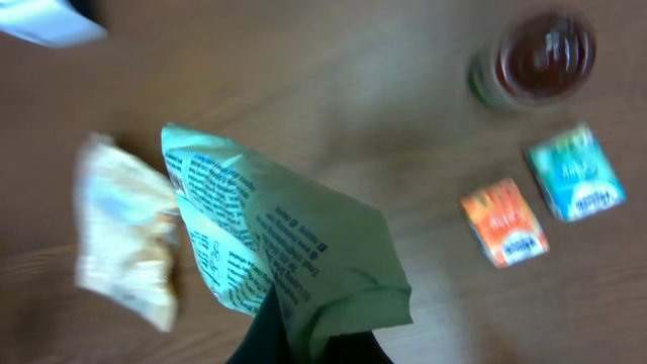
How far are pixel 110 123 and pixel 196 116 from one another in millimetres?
118

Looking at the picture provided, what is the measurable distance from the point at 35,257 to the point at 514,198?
2.012 feet

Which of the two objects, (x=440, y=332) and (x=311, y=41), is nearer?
(x=311, y=41)

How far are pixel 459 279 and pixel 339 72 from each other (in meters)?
0.254

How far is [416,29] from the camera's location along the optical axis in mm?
315

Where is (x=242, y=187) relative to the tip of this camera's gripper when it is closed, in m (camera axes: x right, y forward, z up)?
(-0.024, 0.005, 0.033)

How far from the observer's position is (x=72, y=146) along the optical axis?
415 mm

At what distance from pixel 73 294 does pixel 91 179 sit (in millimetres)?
222

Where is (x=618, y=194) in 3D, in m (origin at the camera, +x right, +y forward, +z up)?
(0.256, 0.280, -0.012)

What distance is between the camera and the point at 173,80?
373 mm

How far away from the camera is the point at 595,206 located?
28.7 cm

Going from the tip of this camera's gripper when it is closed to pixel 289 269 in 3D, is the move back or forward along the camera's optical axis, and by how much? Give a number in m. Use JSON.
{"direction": "back", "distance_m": 0.017}

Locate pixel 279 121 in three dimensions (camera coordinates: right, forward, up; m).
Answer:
(-0.045, 0.357, 0.064)

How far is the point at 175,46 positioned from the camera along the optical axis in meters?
0.364

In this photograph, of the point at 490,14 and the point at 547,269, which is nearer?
the point at 490,14

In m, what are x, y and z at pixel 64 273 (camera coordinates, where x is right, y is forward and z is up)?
(-0.361, 0.458, -0.131)

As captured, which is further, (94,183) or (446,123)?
(94,183)

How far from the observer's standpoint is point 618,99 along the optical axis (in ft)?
0.959

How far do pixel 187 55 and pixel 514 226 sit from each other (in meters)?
0.382

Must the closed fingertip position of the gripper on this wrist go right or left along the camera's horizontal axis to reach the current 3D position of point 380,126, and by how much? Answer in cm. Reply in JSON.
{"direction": "right", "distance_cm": 6.2}

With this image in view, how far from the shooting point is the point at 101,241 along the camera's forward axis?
384mm

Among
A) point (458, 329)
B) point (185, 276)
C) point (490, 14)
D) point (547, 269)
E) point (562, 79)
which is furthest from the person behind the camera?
point (185, 276)

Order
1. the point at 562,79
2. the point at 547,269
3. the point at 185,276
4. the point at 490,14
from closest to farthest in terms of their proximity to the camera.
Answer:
the point at 562,79 → the point at 490,14 → the point at 547,269 → the point at 185,276

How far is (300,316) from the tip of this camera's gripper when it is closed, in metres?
0.026

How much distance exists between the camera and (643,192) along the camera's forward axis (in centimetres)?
30.2

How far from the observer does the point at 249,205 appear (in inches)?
3.74

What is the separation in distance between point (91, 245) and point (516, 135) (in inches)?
19.11
